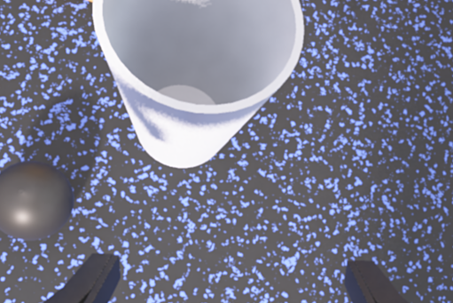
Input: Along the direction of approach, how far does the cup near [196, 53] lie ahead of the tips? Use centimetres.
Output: The remaining forward travel before the fingers are even with the cup near [196, 53] is 11.5 cm.
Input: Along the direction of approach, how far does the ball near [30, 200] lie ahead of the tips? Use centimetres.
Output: The remaining forward travel before the fingers are even with the ball near [30, 200] is 5.5 cm.
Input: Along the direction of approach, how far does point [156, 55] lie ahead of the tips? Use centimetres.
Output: The remaining forward travel before the fingers are even with point [156, 55] is 10.7 cm.
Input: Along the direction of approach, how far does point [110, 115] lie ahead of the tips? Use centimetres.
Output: The remaining forward travel before the fingers are even with point [110, 115] is 12.4 cm.
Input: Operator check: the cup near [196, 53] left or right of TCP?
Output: Compared with the jaws, the cup near [196, 53] is off to the left.
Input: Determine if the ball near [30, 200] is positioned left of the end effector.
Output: Yes
